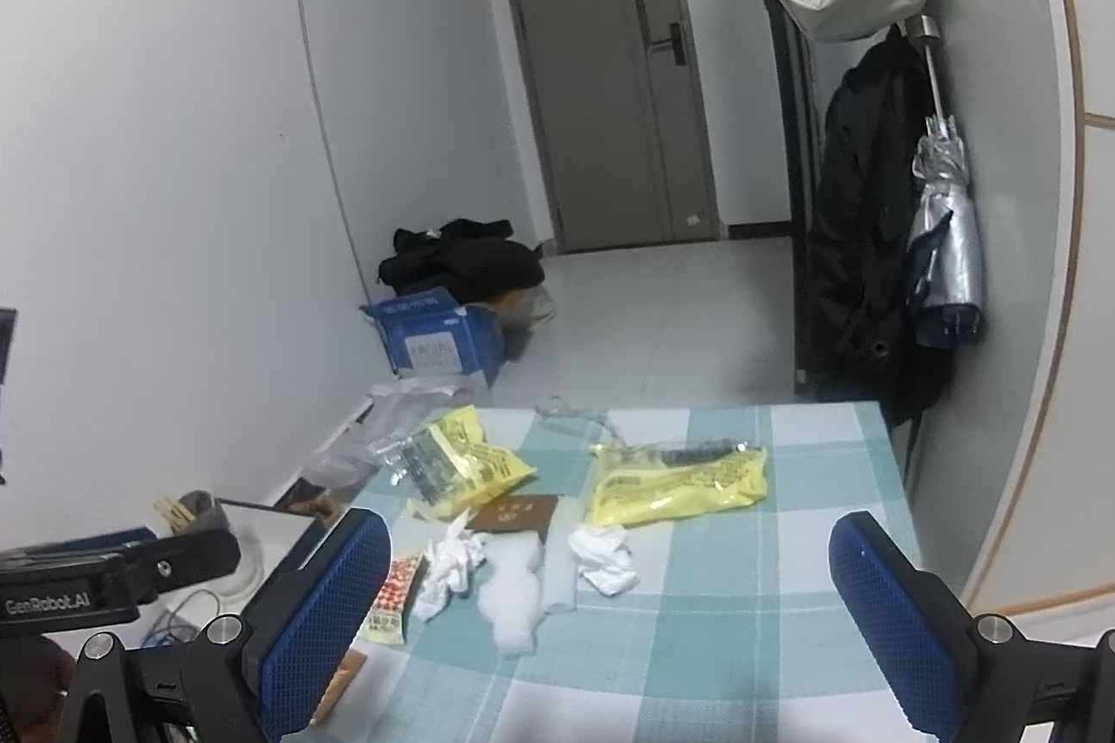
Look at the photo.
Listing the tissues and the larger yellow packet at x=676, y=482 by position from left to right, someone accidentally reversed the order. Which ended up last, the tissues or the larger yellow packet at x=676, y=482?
the tissues
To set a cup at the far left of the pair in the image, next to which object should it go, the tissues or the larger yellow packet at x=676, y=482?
the tissues
